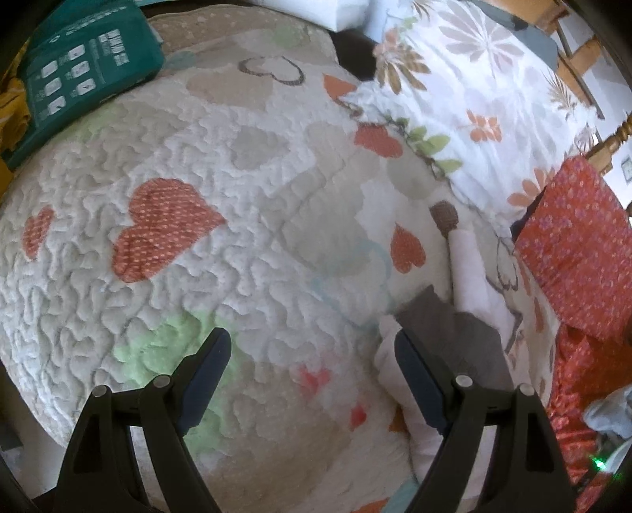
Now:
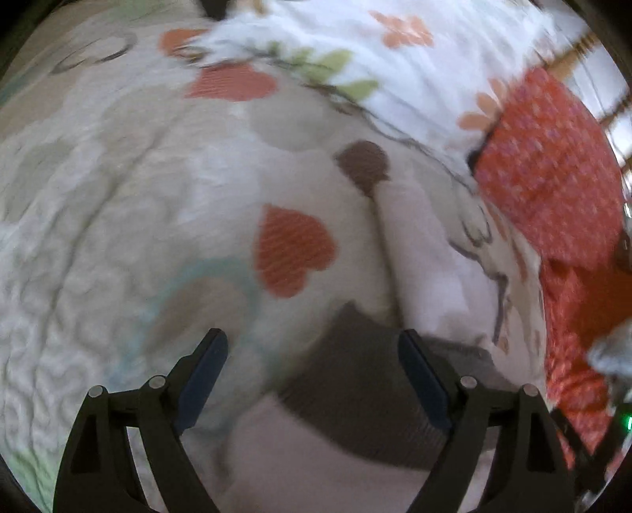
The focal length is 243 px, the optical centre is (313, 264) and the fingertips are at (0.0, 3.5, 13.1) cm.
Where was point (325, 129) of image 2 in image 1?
[426, 188]
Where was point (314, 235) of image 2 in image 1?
[416, 248]
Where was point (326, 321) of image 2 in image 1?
[418, 291]
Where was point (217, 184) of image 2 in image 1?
[374, 204]
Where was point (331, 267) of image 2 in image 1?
[423, 267]
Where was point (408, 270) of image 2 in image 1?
[462, 278]
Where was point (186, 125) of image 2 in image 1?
[357, 162]
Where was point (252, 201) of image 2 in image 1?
[390, 220]
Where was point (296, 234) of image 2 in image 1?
[408, 244]
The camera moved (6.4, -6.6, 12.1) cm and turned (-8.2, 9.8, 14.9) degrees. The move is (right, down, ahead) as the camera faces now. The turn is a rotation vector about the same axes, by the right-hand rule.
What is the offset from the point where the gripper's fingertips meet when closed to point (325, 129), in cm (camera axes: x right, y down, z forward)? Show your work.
Match in image 1: (426, 188)
Lens distortion: too large to triangulate
Depth: about 20.4 cm
Right of the camera: about 1.2 cm
Down from the camera: about -12.8 cm
Offset = (right, down, depth) - fingertips = (1.2, -12.8, 20.4) - (0.0, 3.5, 13.1) = (1.2, -16.3, 7.3) cm
If I closed now, would that point be between the fingertips? no
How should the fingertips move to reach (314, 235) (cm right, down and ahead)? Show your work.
Match in image 1: (416, 248)
Lens distortion: too large to triangulate
Depth: about 16.4 cm
Right of the camera = (x - centre x) * depth / focal length = (314 - 313) * 16.4 / 243 = 0.1 cm
Down from the camera = (y - centre y) * depth / focal length = (235 - 264) * 16.4 / 243 = -2.0 cm
Offset = (right, down, depth) - fingertips = (0.1, -2.0, 16.4) - (0.0, 3.5, 13.1) = (0.1, -5.5, 3.3) cm
If I closed now, would that point be between the fingertips? no
